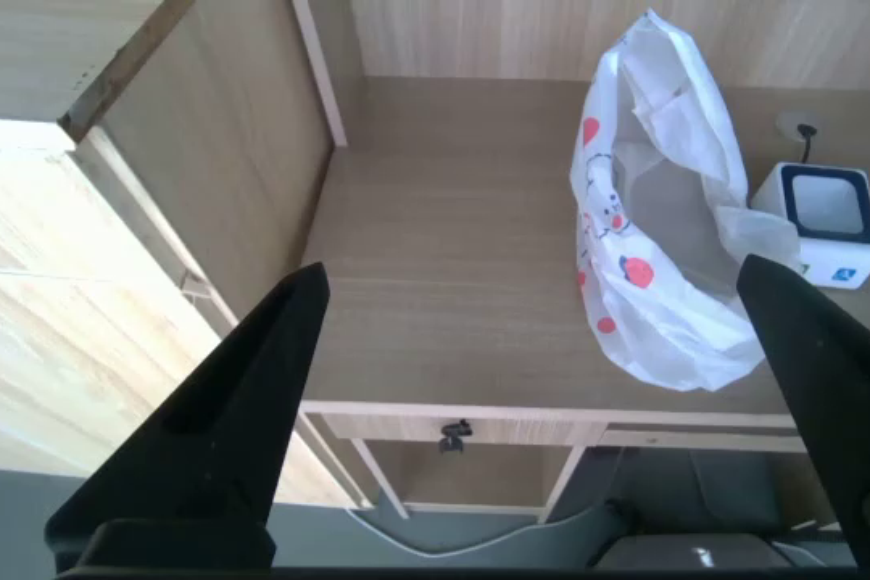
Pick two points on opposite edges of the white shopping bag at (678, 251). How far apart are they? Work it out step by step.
Physical size: about 27.2 cm
Edge pixels: (589, 88), (745, 373)
Size in pixels = sqrt((745 - 589)^2 + (373 - 88)^2) = 325 px
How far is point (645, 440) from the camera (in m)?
0.586
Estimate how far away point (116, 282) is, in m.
0.400
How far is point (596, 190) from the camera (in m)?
0.431
